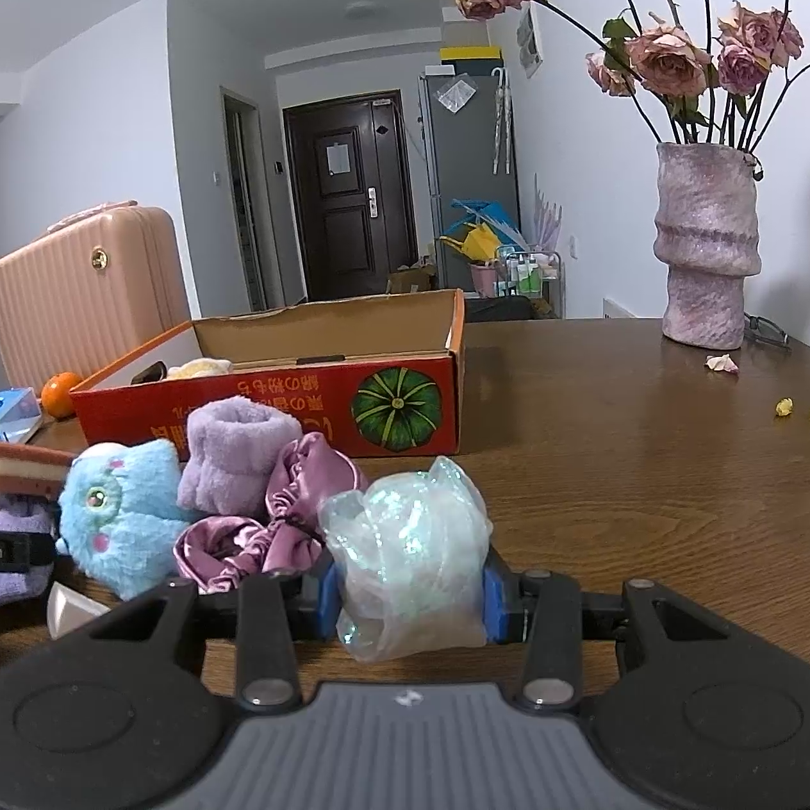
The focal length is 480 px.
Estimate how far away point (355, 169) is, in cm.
409.7
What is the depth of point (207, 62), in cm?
229.4
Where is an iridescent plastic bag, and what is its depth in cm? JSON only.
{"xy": [407, 542], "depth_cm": 11.6}
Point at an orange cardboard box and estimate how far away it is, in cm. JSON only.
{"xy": [368, 374], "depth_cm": 29.3}
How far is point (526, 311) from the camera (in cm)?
116.8
